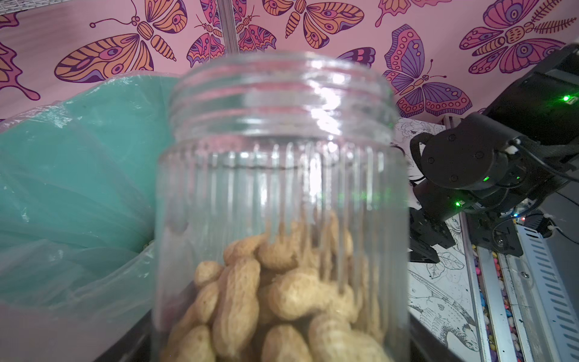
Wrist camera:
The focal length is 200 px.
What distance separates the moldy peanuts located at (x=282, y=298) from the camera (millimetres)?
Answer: 53
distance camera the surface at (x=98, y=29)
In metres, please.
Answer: 0.401
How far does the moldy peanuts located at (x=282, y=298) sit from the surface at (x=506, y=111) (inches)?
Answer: 10.4
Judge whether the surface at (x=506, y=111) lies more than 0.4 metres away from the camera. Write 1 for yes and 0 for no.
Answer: 0
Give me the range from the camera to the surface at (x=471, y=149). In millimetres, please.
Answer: 185
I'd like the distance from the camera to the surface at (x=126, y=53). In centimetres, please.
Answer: 45.3
